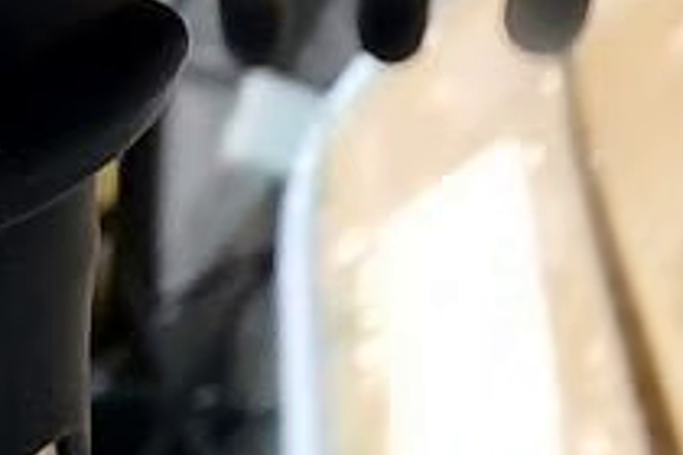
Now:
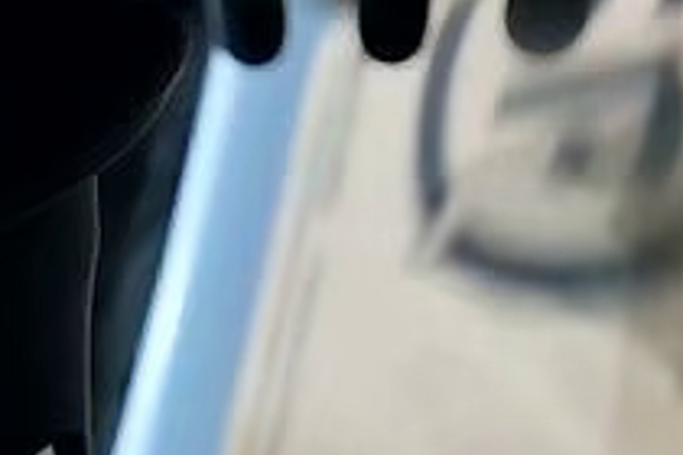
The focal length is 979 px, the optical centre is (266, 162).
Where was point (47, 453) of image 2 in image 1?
on the gripper
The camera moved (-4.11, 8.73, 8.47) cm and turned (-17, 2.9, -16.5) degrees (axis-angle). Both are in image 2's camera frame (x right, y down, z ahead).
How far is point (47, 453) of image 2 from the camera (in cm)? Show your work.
In image 1: it moves with the camera, so can't triangulate
Depth by eye ~ 7.6 cm
